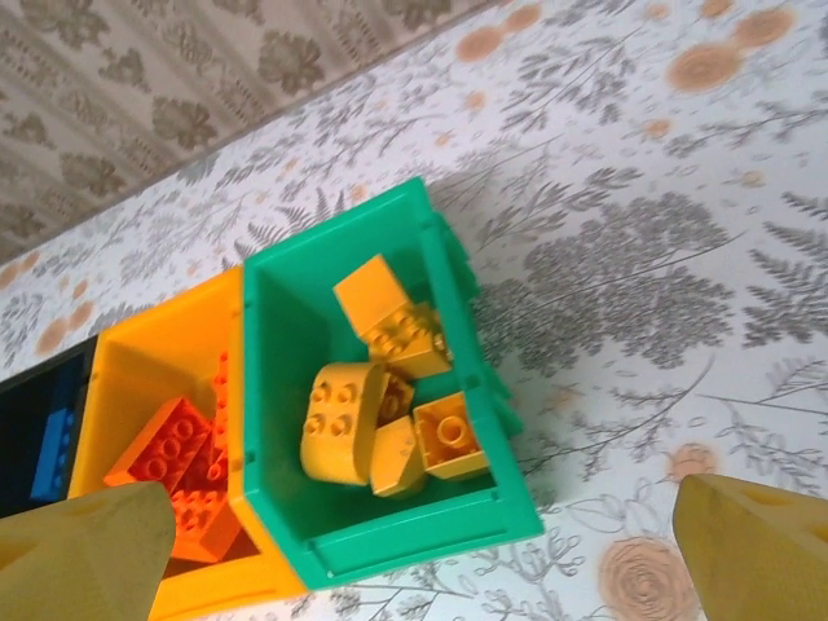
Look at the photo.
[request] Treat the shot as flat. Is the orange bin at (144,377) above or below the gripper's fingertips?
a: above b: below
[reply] a
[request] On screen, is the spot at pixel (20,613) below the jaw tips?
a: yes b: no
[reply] a
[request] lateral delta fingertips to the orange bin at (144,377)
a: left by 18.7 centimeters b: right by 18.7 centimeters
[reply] a
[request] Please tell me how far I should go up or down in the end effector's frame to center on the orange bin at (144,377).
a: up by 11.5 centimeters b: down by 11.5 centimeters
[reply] b
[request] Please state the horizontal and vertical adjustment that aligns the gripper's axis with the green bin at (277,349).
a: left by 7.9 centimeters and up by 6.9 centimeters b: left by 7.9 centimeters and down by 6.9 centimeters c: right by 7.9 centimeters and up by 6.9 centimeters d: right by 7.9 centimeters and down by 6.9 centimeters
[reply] b
